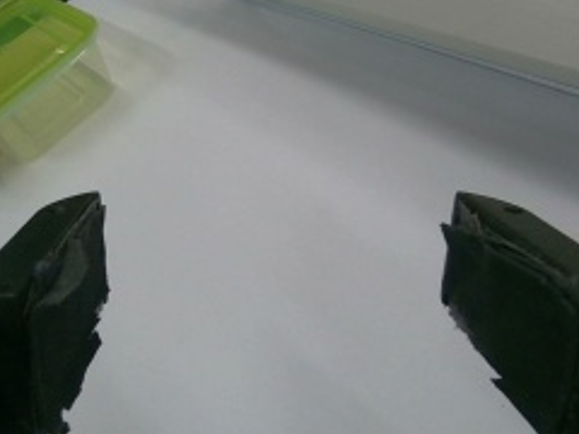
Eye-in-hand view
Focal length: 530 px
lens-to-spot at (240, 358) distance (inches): 8.3
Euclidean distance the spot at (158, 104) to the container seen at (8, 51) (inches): 5.3
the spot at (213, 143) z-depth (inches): 11.4
